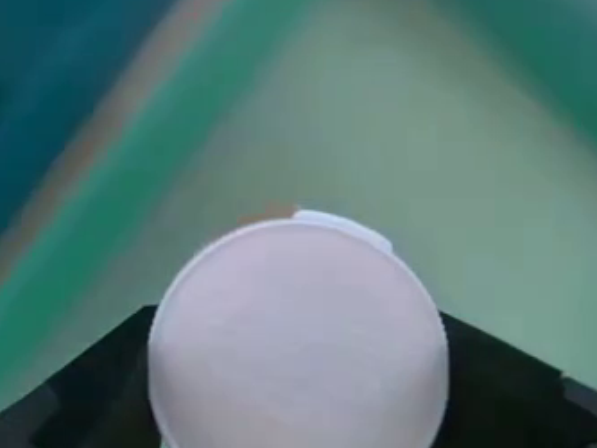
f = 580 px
<question>how far past the white cap seen at (294,382) is point (477,43), depth-wise</question>
<answer>Close to 108mm.</answer>
<question>What depth would a depth sensor at the camera report for point (293,339)?</question>
<answer>I'd estimate 85mm.</answer>
<question>Where along the depth axis is point (2,258), counting from the camera?</question>
<answer>Looks like 172mm.</answer>
<question>what is distance of point (9,319) to the camera</question>
<answer>Roughly 171mm from the viewpoint.</answer>
